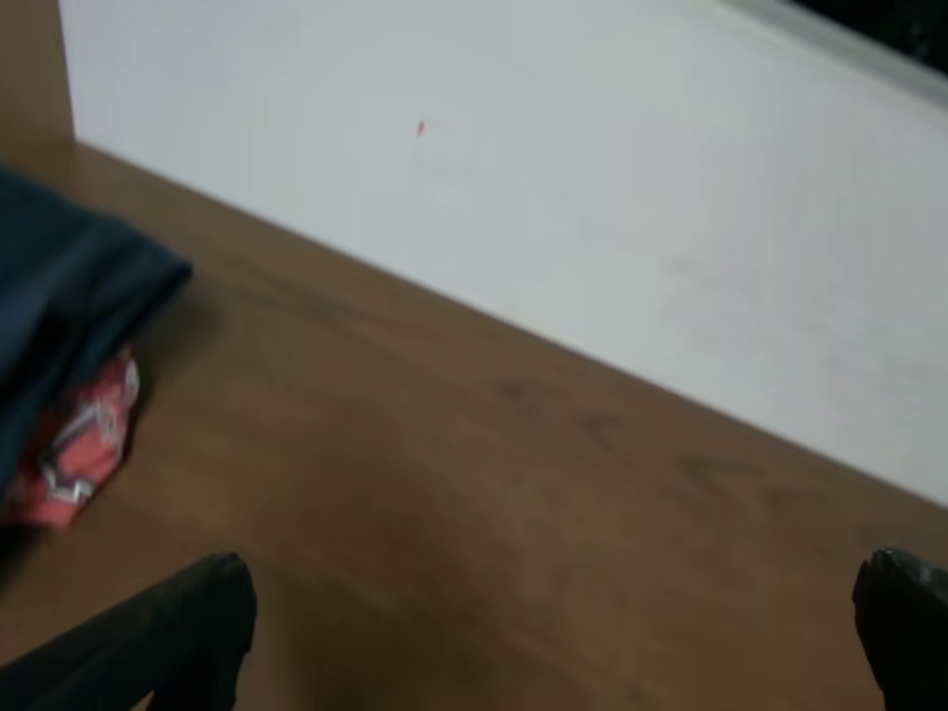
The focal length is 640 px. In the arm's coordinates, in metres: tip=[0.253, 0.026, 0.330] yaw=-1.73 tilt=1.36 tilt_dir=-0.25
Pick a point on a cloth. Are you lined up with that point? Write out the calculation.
Cloth: at (72, 457)
Going straight down, the gripper lands: below the picture
Gap right in the picture ≈ -0.202 m
Gap up in the picture ≈ 0.214 m
Picture right, in the arm's axes = (cos(yaw), sin(yaw)) = (cos(-1.73), sin(-1.73)) = (-0.159, -0.987)
Picture up, in the arm's axes = (-sin(yaw), cos(yaw)) = (0.987, -0.159)
Move = gap right * picture right + gap up * picture up = -0.202 * (-0.159, -0.987) + 0.214 * (0.987, -0.159) = (0.243, 0.165) m
New position = tip + move = (0.253, 0.026) + (0.243, 0.165) = (0.496, 0.191) m
Length of the move = sqrt(0.243^2 + 0.165^2) = 0.294 m
Lined up (within 0.02 m)? 0.294 >= 0.02, so no
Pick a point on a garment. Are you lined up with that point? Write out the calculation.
Garment: at (46, 279)
Going straight down, the gripper lands: below the picture
Gap right in the picture ≈ -0.223 m
Gap up in the picture ≈ 0.242 m
Picture right, in the arm's axes = (cos(yaw), sin(yaw)) = (cos(-1.73), sin(-1.73)) = (-0.159, -0.987)
Picture up, in the arm's axes = (-sin(yaw), cos(yaw)) = (0.987, -0.159)
Move = gap right * picture right + gap up * picture up = -0.223 * (-0.159, -0.987) + 0.242 * (0.987, -0.159) = (0.274, 0.182) m
New position = tip + move = (0.253, 0.026) + (0.274, 0.182) = (0.527, 0.208) m
Length of the move = sqrt(0.274^2 + 0.182^2) = 0.329 m
Lined up (within 0.02 m)? 0.329 >= 0.02, so no
